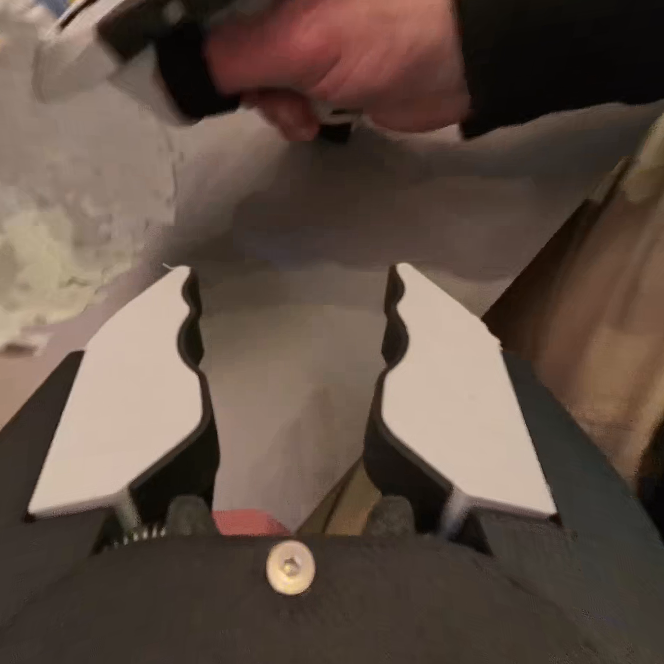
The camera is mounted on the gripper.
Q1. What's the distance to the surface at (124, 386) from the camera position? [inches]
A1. 3.0

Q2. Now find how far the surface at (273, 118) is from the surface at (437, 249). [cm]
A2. 10.8

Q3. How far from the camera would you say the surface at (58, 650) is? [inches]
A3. 1.7

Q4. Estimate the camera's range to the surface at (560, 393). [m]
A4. 0.206

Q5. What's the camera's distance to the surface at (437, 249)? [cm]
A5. 20.7

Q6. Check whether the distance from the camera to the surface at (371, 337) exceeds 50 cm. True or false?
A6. False.

